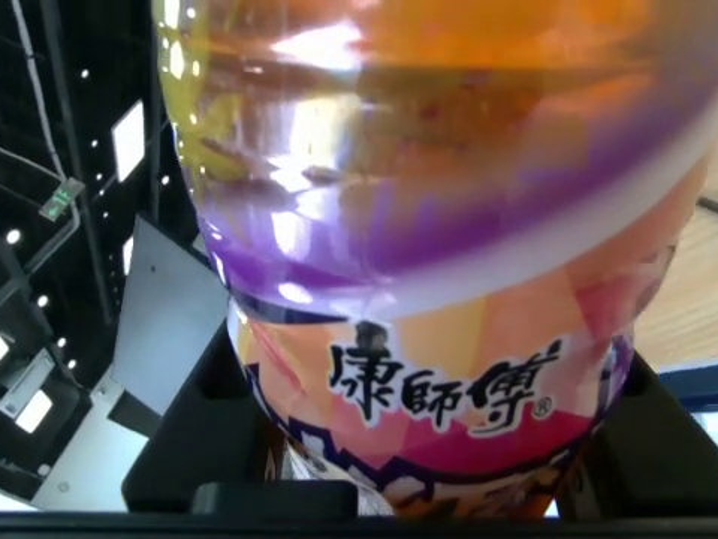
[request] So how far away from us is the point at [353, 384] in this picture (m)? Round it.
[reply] I'd say 0.06 m.
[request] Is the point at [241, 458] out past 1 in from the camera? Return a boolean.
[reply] true
